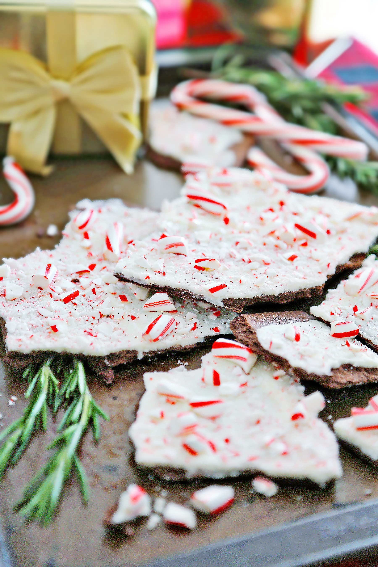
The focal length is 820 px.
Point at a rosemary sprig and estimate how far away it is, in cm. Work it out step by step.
Pixel: (66, 450)
Opposite edges: (40, 520), (82, 363)
Size in pixels = √((82 - 40)² + (520 - 363)²) = 163 px
Physical size ≈ 7.2 cm
Depth = focal length × physical size / size in pixels = 820 × 7.2 / 163 = 36.2 cm
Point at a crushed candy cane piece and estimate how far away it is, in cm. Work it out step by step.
Pixel: (234, 353)
Opposite edges: (213, 343), (255, 363)
Size in pixels = √((255 - 213)² + (363 - 343)²) = 47 px
Physical size ≈ 2.2 cm
Depth = focal length × physical size / size in pixels = 820 × 2.2 / 47 = 38.4 cm
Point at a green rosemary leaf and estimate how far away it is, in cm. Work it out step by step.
Pixel: (81, 479)
Opposite edges: (75, 453), (87, 503)
Size in pixels = √((87 - 75)² + (503 - 453)²) = 51 px
Physical size ≈ 2.2 cm
Depth = focal length × physical size / size in pixels = 820 × 2.2 / 51 = 35.4 cm
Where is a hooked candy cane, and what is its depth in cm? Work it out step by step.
Pixel: (266, 129)
Opposite edges: (179, 84), (362, 159)
Size in pixels = √((362 - 179)² + (159 - 84)²) = 198 px
Physical size ≈ 13.8 cm
Depth = focal length × physical size / size in pixels = 820 × 13.8 / 198 = 57.2 cm
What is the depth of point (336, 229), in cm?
46.5
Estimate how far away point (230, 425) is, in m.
0.373
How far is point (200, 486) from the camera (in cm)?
36.3
